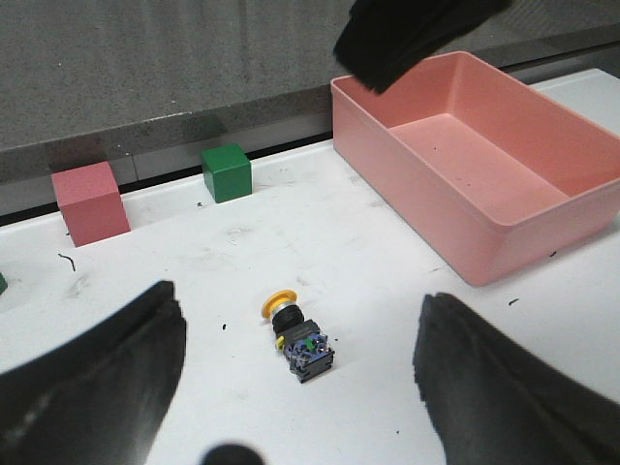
Is the point at column 295, row 160 nearer the camera than the point at column 597, row 290, or is it the reverse? Tell me briefly. the point at column 597, row 290
Order the point at column 518, row 382 and the point at column 456, row 75 by distance to the camera: which is closest? Tell me briefly. The point at column 518, row 382, by the look of it.
What's farther from the viewpoint: the point at column 139, row 325 or the point at column 10, row 114? Tell me briefly. The point at column 10, row 114 lies farther out.
Quick check: how far is the point at column 295, row 160 from the point at column 518, row 382? Tell me briefly. That's roughly 59.1 centimetres.
Estimate the camera's range to the point at column 325, row 92. Tell me briefly. The camera is 63.4 centimetres from the point at column 325, row 92.
From the point at column 597, row 290, how far is the point at column 139, row 325? Tell me briefly. The distance is about 53.5 centimetres.
How far do you reckon the point at column 456, row 75 is from the point at column 10, row 114? Tell me briefly. 59.7 centimetres
